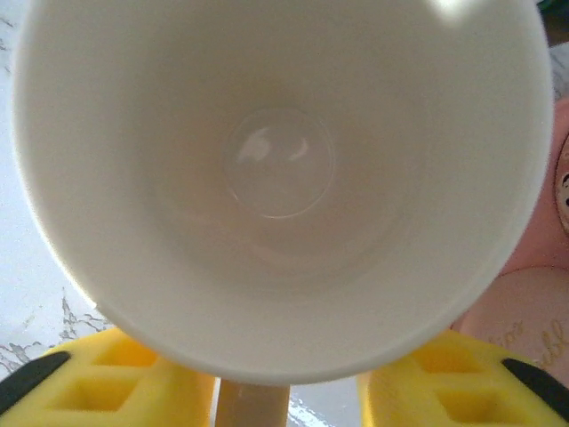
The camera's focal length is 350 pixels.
camera-to-worktop @ column 27, row 294 distance: 6 in.
the spot at pixel column 267, row 75 observed depth: 4 in.
the spot at pixel column 341, row 53 observed depth: 4 in.
sensor-to-spot at pixel column 413, row 149 distance: 3 in.
